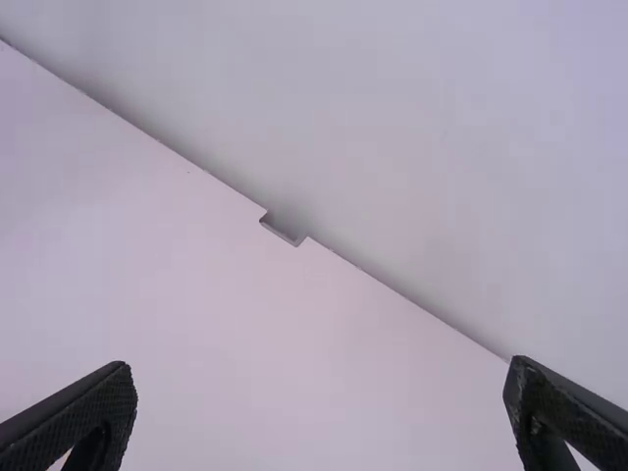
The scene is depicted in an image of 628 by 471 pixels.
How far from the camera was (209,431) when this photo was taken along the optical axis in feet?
1.085

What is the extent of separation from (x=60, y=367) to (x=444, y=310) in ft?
1.472

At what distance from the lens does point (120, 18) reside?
1.684ft

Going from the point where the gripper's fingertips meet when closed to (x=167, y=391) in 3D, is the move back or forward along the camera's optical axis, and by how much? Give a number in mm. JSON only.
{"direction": "forward", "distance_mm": 246}

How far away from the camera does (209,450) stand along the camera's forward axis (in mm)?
320

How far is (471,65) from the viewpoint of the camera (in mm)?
367

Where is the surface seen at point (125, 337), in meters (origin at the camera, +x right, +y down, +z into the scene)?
(-0.179, 0.091, 0.359)

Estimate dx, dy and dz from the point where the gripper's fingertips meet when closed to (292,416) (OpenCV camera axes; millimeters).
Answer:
(-22, 133, 270)

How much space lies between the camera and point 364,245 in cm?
53.6

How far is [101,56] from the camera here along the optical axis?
562mm

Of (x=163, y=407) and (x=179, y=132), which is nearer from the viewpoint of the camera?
(x=163, y=407)

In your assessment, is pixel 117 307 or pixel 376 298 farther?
pixel 376 298

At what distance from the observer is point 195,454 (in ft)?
1.034

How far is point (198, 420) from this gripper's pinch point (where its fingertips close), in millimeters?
287

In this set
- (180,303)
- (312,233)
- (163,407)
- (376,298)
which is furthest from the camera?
(312,233)

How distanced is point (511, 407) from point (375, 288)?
0.429 meters

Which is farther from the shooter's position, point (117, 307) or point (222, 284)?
point (222, 284)

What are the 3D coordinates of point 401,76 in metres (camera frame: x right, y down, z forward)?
(0.090, -0.171, 0.399)

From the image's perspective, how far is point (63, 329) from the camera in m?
0.344

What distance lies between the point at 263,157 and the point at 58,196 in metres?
0.251

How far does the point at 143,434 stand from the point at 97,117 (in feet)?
1.478

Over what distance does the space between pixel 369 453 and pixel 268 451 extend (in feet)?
0.325

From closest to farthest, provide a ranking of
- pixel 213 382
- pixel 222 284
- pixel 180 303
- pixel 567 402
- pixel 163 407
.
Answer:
pixel 567 402 < pixel 163 407 < pixel 213 382 < pixel 180 303 < pixel 222 284

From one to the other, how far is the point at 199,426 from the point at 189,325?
9.9 cm

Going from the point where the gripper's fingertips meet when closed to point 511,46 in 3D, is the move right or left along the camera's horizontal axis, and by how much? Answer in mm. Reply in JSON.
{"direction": "right", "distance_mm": 178}

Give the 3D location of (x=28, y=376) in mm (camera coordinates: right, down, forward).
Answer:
(-234, 111, 311)

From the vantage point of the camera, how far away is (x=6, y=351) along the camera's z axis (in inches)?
12.47
